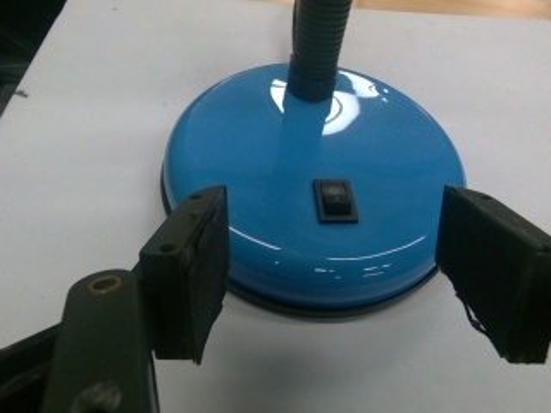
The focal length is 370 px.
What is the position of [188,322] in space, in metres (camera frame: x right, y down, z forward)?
(-0.016, 0.022, 0.071)

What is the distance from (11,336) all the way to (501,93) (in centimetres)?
30.1

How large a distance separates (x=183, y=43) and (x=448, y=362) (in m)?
0.242

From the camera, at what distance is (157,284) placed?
70mm

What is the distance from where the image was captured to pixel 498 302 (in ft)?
0.250

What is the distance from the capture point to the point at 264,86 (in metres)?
0.189

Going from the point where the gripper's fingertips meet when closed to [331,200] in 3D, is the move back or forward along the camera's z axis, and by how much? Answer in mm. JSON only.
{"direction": "forward", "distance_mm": 33}

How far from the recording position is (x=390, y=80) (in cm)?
24.8

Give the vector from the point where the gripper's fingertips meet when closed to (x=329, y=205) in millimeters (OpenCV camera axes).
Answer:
(5, -7, 32)

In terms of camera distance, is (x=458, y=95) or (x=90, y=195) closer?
(x=90, y=195)

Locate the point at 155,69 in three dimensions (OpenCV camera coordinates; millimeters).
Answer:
(-74, -85, 235)

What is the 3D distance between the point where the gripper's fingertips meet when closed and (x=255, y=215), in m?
0.039

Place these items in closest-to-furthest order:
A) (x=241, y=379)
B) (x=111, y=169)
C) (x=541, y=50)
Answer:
(x=241, y=379), (x=111, y=169), (x=541, y=50)

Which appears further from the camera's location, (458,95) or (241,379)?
(458,95)

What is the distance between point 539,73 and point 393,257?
23.8 centimetres

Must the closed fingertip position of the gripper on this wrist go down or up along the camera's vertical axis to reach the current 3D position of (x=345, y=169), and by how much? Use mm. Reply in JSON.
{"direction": "up", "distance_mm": 22}

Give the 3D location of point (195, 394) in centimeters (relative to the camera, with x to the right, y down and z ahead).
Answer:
(-2.6, 6.2, 12.4)

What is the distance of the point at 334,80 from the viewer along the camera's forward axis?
183 mm

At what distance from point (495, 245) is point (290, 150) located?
0.100 metres

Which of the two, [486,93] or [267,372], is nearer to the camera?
[267,372]

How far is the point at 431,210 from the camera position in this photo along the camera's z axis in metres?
0.151

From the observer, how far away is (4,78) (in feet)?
4.068

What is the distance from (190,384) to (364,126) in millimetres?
132

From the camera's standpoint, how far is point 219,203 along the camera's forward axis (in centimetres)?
9.3

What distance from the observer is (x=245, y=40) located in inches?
10.41

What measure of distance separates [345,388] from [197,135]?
0.385 feet

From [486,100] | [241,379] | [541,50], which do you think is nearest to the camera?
[241,379]
